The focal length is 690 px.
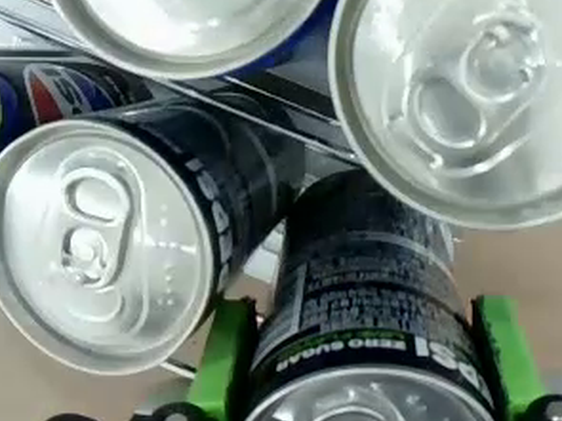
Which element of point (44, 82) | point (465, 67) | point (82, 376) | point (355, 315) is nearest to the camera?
point (465, 67)

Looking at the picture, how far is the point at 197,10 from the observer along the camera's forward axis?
0.336ft

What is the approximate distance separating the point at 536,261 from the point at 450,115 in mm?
166

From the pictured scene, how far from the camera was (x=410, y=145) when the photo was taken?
3.97 inches

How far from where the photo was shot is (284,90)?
9.31 inches

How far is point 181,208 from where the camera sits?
0.129 meters

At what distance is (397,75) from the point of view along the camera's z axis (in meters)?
0.098

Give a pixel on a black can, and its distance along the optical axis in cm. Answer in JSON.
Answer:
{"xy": [362, 420], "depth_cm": 11.3}

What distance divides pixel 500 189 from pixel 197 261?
59 mm

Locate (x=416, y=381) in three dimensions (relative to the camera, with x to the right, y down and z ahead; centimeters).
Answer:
(2.2, 2.9, 10.9)

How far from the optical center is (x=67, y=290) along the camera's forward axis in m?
0.139

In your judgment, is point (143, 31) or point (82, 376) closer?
point (143, 31)

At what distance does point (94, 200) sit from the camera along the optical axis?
132mm

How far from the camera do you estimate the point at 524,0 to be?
93mm

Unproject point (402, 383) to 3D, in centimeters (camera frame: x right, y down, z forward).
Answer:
(1.9, 2.9, 11.0)

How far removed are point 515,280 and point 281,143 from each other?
0.103 meters

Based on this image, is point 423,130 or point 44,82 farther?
point 44,82
